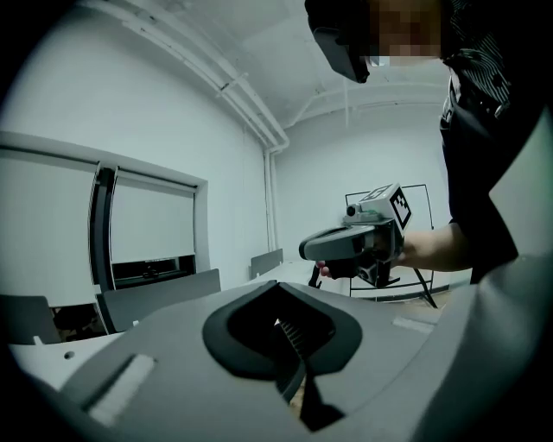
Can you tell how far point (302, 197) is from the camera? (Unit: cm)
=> 201.5 cm
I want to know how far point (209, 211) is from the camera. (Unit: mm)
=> 1102 mm
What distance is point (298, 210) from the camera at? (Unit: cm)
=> 205.2 cm
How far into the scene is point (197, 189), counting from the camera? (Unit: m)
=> 1.152 m
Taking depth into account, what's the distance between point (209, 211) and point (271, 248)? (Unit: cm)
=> 117.0 cm
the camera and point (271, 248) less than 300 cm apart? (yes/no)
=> yes
